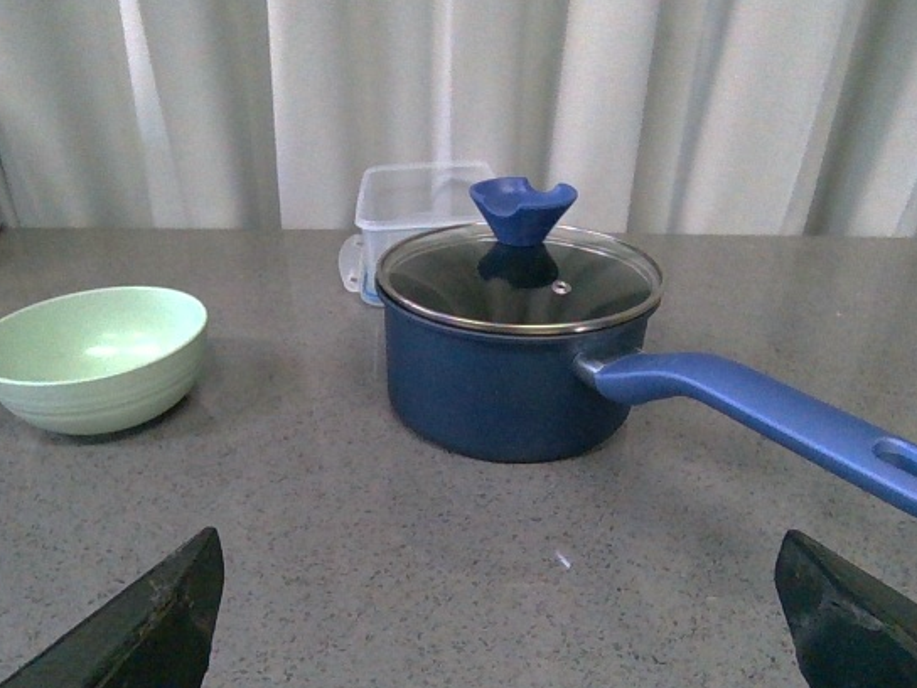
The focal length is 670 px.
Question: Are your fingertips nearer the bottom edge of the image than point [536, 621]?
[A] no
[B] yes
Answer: A

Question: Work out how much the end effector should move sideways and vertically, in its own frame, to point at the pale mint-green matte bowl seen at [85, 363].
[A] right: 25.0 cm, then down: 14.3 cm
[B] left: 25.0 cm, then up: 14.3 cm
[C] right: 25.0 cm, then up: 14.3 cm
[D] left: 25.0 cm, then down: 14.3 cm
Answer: D

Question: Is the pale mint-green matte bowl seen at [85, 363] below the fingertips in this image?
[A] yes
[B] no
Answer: B

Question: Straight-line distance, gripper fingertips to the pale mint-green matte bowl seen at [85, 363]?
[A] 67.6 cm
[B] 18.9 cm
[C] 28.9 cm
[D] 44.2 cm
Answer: D

